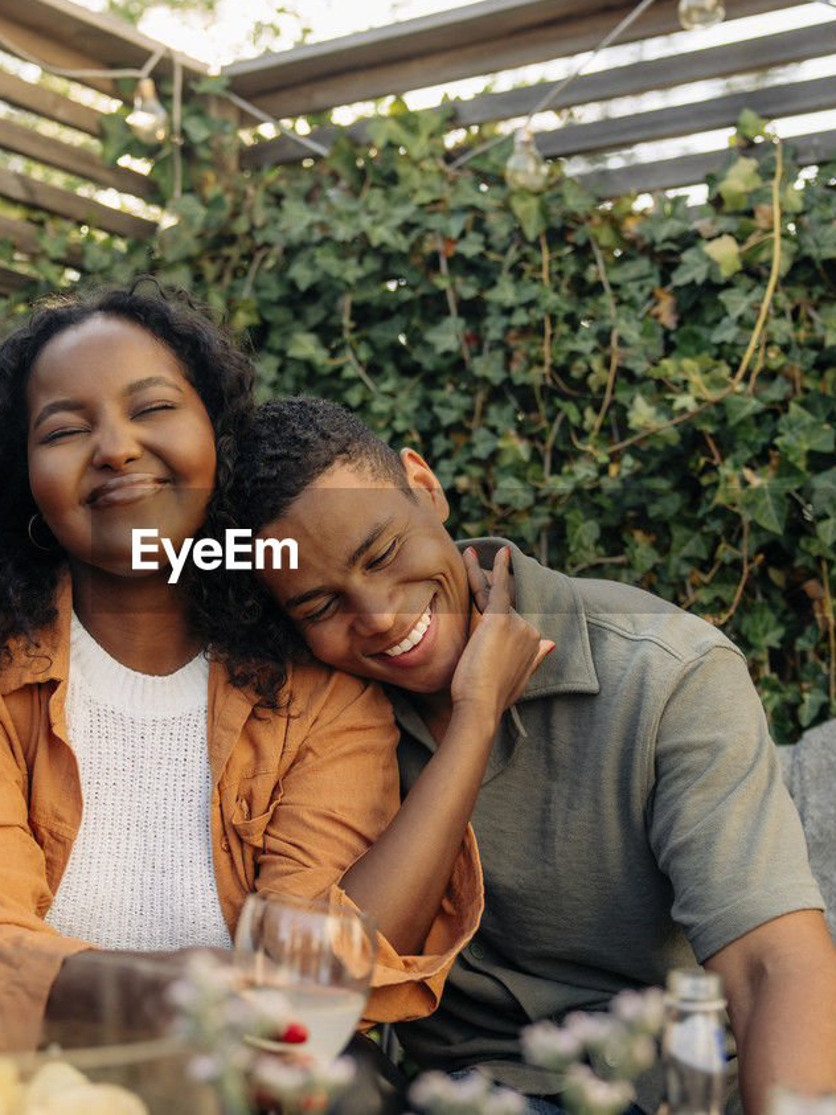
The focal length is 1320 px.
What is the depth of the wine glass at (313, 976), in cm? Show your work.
Edges: (315, 900), (315, 1057)
Real span ≈ 9.8 cm
Apparent span = 1057 − 900 = 157 px
Depth = focal length × real span ÷ apparent span = 1320 × 9.8 ÷ 157 = 82.4 cm
